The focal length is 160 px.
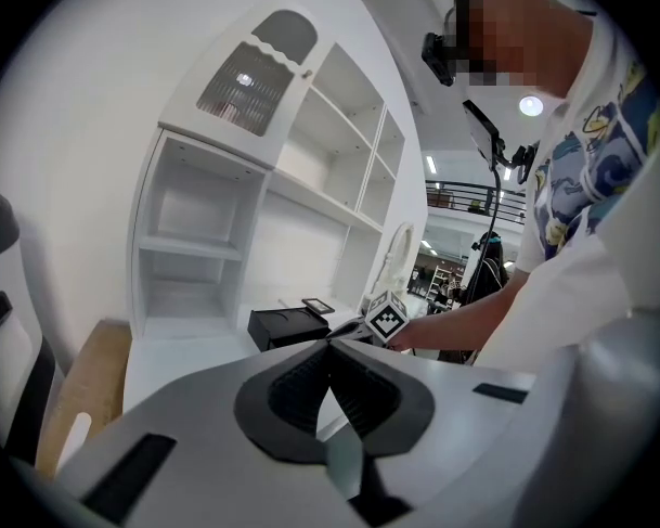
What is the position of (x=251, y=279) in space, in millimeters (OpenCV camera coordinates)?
(-348, 68, 685)

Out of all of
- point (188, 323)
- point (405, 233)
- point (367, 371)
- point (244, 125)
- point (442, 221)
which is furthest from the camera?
point (442, 221)

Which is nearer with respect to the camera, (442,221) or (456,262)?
(442,221)

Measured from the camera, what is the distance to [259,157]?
33.9cm

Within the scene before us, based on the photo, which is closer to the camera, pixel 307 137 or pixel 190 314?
pixel 190 314

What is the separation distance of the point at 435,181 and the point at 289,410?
532.9 cm

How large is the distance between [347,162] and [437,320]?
2.508ft

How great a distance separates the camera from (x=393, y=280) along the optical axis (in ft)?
5.739

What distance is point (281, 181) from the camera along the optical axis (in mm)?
469

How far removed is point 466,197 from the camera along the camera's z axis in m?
3.354

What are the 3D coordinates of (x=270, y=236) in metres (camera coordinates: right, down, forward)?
(-0.265, -0.121, 0.696)

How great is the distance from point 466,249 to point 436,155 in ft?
9.217

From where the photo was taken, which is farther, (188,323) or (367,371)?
(188,323)

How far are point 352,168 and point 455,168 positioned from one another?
4897 mm

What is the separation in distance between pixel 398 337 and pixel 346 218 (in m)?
0.627

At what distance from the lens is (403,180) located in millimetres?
1441

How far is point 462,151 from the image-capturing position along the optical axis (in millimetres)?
3169

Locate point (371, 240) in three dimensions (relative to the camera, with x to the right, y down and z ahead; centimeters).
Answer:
(24.2, -14.0, 93.9)

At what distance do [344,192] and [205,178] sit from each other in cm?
57.0

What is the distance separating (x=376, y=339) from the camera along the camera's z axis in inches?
12.06

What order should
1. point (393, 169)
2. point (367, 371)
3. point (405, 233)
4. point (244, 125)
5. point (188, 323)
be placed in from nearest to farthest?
point (367, 371), point (244, 125), point (188, 323), point (393, 169), point (405, 233)

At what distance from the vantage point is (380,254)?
4.882 feet

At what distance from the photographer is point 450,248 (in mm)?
4141
